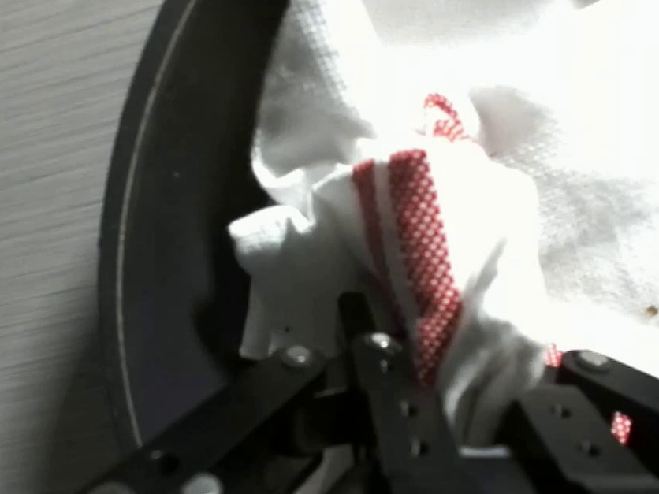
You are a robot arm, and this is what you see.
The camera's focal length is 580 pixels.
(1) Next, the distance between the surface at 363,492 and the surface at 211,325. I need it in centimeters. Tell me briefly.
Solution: Approximately 10 cm.
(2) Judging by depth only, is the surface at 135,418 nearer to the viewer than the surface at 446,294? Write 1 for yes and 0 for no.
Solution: 0
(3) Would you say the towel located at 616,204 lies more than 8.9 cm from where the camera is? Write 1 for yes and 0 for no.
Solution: 1
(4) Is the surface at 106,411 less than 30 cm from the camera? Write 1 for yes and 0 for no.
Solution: 1
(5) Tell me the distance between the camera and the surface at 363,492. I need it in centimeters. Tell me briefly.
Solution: Depth: 9 cm.
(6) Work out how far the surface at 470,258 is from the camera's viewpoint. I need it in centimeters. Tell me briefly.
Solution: Roughly 12 cm.
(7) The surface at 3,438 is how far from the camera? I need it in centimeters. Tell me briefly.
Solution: The surface at 3,438 sits about 22 cm away.
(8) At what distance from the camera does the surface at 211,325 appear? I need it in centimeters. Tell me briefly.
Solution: Roughly 18 cm.
